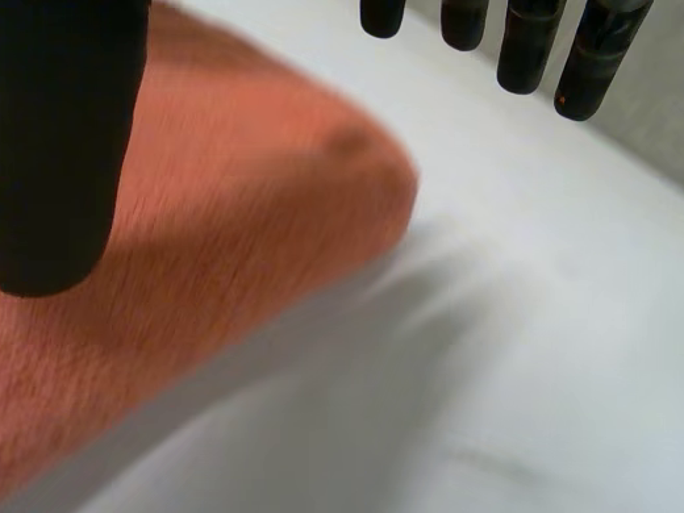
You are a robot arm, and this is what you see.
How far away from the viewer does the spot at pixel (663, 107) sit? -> 0.543 metres
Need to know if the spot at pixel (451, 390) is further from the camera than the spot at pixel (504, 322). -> no
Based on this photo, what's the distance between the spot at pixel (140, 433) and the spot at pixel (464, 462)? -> 0.105 metres
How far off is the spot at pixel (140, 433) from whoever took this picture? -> 0.146 metres
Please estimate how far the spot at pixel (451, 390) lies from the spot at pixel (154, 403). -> 0.107 metres
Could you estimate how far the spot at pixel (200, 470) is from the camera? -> 0.144 metres
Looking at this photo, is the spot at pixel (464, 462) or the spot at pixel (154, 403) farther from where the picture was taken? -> the spot at pixel (464, 462)
